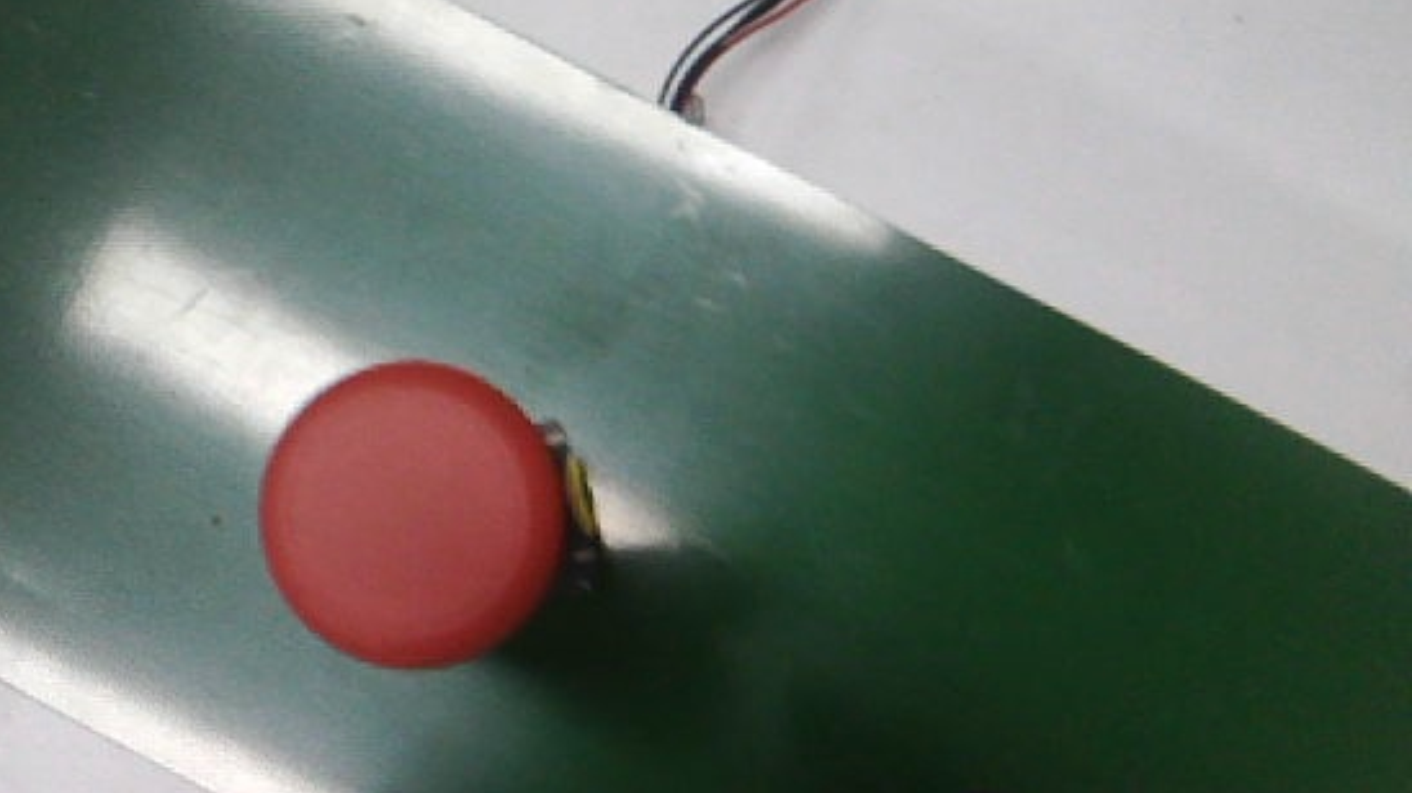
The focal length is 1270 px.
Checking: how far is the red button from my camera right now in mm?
130 mm

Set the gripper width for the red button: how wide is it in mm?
32 mm

